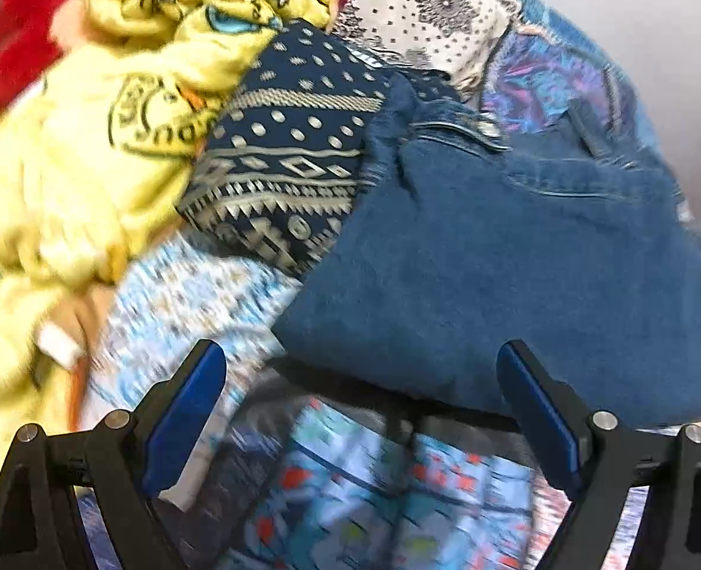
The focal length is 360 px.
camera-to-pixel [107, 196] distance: 7 inches
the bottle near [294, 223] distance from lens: not in the image
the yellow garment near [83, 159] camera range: 7 inches
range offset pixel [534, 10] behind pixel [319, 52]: 7 inches
